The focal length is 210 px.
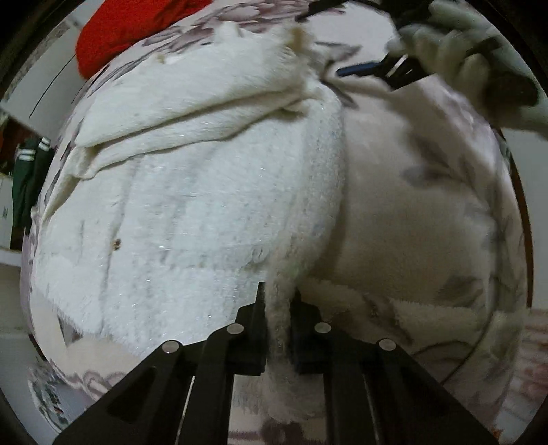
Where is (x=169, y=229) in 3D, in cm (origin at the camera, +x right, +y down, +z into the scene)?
(-8.7, -0.2, 15.4)

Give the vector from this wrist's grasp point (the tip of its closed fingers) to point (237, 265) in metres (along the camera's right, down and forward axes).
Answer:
(-0.026, -0.012, 0.006)

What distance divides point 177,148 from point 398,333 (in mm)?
243

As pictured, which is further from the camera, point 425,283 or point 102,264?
point 102,264

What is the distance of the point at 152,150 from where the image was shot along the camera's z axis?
0.185 metres

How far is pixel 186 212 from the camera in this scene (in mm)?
157

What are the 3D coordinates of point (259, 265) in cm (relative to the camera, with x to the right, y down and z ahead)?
(-1.1, 2.2, 13.5)

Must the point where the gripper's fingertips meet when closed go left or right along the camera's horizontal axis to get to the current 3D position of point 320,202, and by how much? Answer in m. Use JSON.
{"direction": "right", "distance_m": 0.031}

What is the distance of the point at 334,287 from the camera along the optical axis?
12.4cm

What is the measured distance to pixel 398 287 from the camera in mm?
117

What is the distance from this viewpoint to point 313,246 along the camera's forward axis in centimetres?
13.5

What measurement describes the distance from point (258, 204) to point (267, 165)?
0.113ft

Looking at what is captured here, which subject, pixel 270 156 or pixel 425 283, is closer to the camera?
pixel 425 283

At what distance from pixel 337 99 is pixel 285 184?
11.1 cm

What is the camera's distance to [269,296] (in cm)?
9.6

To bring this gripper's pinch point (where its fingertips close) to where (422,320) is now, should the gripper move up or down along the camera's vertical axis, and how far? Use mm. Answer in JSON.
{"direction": "down", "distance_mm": 23}

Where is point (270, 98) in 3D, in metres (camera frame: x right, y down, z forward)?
(-0.006, -0.122, 0.162)

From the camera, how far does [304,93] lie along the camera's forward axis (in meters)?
0.166

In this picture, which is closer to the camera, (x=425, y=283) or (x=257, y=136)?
(x=425, y=283)

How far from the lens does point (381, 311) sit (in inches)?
4.47

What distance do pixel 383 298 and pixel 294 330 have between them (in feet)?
0.239

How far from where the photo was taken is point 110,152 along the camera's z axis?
192mm

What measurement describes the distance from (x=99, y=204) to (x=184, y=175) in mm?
138

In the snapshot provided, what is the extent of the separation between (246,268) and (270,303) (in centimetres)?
4.6

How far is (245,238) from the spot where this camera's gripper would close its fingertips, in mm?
38
